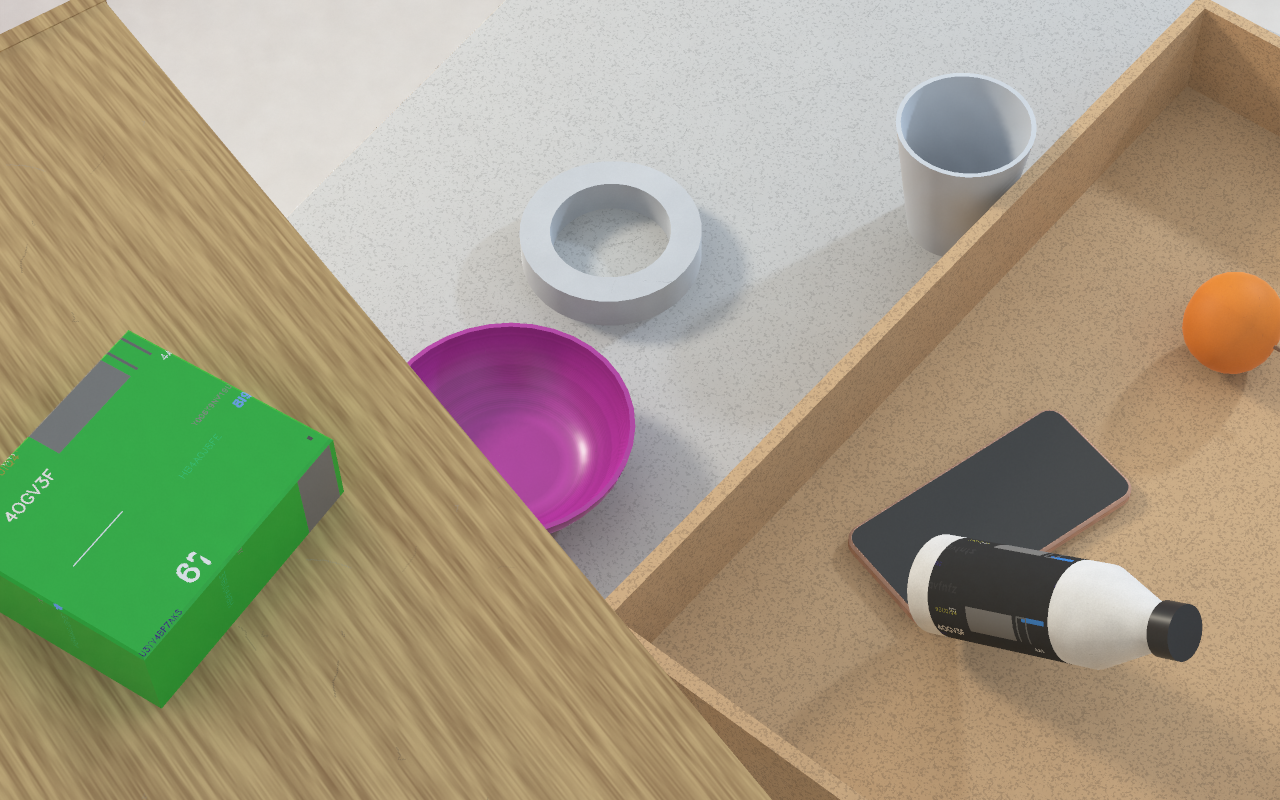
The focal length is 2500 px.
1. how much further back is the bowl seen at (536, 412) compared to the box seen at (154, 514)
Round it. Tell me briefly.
0.8 m, approximately.
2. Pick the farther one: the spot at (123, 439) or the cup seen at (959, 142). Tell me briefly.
The more distant is the cup seen at (959, 142).
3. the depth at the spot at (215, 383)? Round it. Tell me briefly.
The depth is 0.7 m.
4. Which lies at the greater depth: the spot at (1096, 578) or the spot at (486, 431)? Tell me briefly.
The spot at (486, 431) is further away.
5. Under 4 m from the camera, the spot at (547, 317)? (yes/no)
yes
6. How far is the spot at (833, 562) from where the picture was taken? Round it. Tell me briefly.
Somewhere near 1.4 m.
